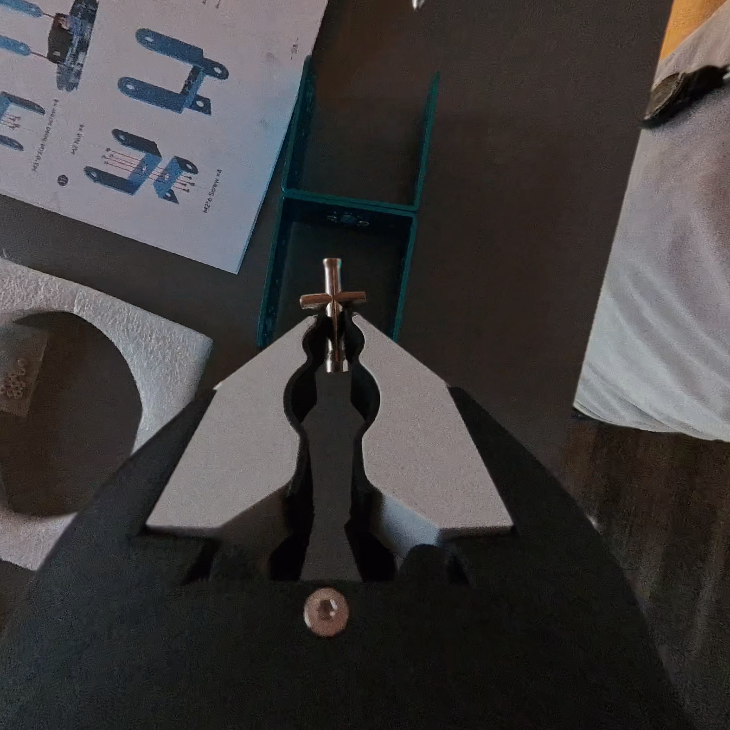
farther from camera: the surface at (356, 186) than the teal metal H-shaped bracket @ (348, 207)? Yes.
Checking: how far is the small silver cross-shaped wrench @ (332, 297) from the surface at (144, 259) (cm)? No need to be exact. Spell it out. Ten centimetres.
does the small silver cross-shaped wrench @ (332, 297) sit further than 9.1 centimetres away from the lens Yes.
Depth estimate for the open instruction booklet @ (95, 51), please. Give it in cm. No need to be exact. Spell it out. Sixteen centimetres.
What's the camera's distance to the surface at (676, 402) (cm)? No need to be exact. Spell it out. Twenty-three centimetres.
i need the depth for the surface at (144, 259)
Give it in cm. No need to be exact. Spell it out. Seventeen centimetres.
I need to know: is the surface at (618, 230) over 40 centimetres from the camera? No.
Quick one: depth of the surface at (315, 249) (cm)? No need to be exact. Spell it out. Seventeen centimetres.
